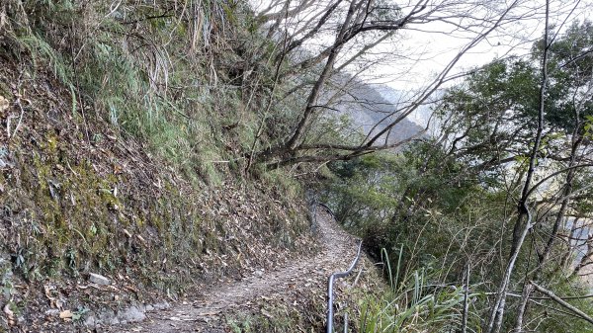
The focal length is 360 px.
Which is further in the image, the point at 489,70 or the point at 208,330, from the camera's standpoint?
the point at 489,70

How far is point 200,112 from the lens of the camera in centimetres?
552

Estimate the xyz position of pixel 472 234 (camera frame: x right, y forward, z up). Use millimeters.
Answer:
(3280, 6621, -1268)

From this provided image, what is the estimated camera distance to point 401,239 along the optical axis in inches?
379

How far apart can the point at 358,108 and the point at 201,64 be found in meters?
4.52

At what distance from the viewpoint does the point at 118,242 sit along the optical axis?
2.94 m

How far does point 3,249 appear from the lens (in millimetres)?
2098

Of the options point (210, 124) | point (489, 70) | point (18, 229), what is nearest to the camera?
point (18, 229)

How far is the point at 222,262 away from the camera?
4199 mm

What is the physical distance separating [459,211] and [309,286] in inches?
217

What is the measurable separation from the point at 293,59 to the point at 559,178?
6032mm

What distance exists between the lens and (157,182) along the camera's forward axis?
3.79 meters

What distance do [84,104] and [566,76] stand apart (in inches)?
312

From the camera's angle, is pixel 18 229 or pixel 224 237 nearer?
pixel 18 229

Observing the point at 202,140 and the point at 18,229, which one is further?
the point at 202,140

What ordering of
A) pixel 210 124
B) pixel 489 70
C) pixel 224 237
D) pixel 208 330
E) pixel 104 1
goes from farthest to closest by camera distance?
pixel 489 70 > pixel 210 124 > pixel 224 237 > pixel 104 1 > pixel 208 330

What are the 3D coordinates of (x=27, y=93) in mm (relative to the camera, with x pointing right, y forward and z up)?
(-2133, 2820, 579)

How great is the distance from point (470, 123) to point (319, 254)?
510 cm

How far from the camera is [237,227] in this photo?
5066 mm

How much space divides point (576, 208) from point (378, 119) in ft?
14.0

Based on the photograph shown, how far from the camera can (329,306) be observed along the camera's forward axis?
3799 millimetres

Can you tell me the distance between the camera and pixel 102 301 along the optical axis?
2463mm

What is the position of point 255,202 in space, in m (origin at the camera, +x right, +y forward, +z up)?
(-0.71, 6.17, -0.62)
